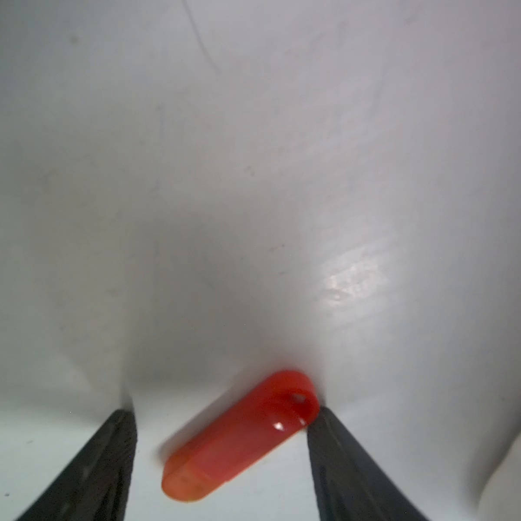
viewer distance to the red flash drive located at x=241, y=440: 9.0 cm
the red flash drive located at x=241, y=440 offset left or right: right 0.4 cm
